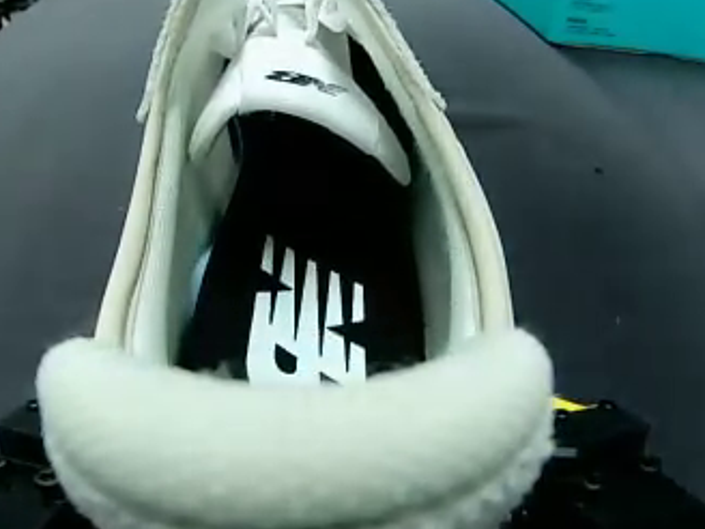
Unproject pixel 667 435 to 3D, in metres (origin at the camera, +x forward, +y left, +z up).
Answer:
(0.125, -0.113, -0.064)

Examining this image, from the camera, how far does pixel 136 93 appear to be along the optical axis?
27.0 cm

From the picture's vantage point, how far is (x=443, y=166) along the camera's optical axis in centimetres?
9.6

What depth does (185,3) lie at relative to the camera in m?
0.087

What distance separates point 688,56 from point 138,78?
0.518 meters

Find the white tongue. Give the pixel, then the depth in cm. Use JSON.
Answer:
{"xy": [299, 87], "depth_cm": 10.4}

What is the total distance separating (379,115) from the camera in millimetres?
113

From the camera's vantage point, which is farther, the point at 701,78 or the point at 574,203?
the point at 701,78

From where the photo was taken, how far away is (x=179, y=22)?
0.087 meters

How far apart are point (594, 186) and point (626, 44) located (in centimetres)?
23.3

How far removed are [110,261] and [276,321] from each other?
106 mm

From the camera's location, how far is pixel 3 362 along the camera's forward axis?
0.140 m

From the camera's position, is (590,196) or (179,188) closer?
(179,188)

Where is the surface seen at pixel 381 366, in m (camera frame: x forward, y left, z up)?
(0.111, -0.007, -0.026)

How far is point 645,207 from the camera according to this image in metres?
0.198

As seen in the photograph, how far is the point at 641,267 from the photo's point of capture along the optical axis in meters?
0.174

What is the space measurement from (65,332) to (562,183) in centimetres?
23.6

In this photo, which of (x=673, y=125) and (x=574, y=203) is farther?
(x=673, y=125)
